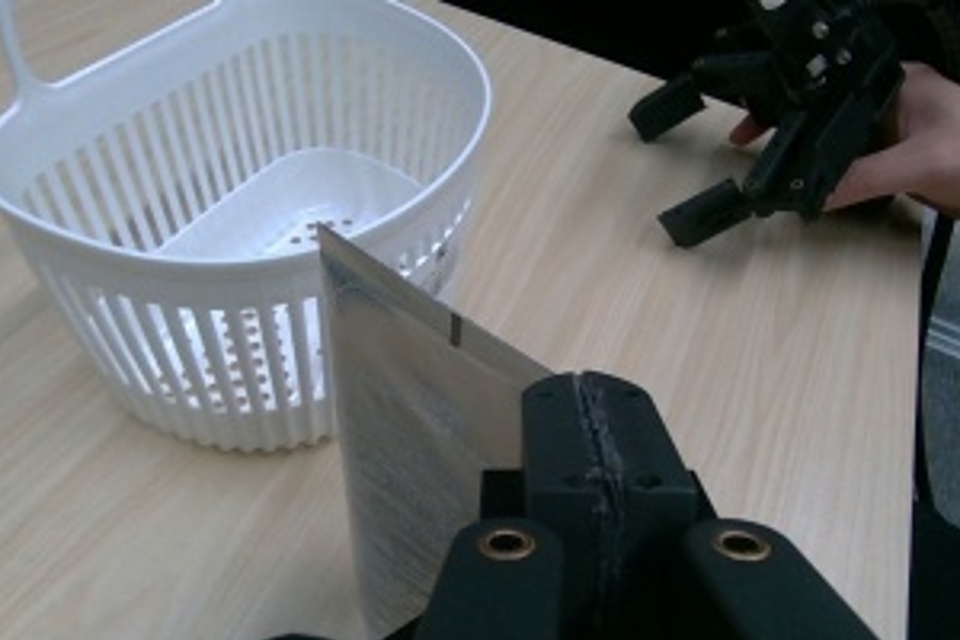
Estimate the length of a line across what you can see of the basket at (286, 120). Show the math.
True size ≈ 12.6 cm
Edge pixels: (8, 225), (465, 225)
Size in the image = 465 - 8 = 457 px
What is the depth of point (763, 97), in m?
0.371
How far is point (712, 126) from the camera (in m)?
0.435
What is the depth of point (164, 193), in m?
0.254
